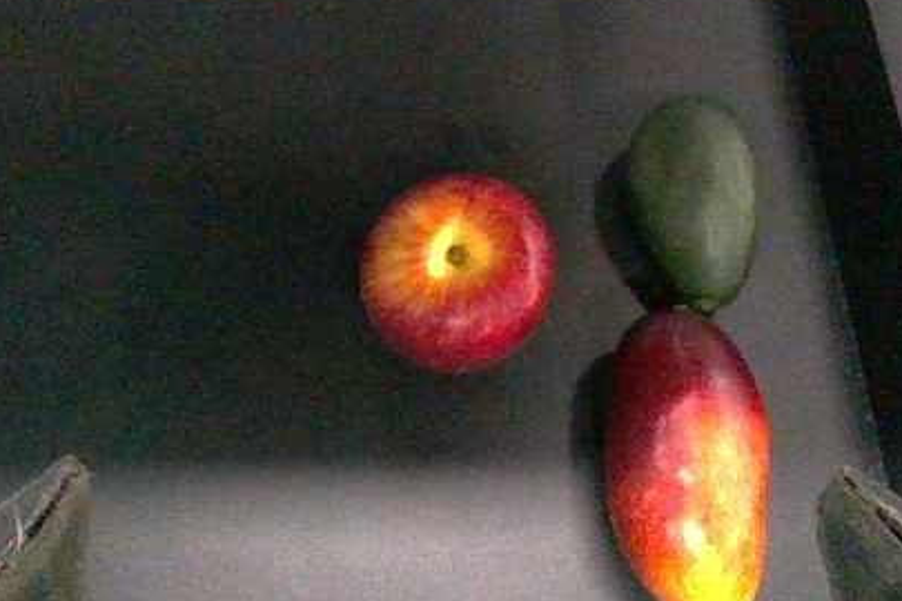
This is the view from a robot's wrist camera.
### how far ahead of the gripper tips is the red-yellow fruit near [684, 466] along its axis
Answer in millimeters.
Close to 184 millimeters.

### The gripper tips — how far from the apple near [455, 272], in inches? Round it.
I estimate 10 inches.

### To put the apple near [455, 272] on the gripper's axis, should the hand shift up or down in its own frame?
For pointing at the apple near [455, 272], the required vertical shift in the end effector's frame is down.

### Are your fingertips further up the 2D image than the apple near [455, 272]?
No.

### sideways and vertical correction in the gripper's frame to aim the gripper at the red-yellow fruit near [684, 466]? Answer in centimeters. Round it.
Go 11 centimeters to the right and 15 centimeters down.

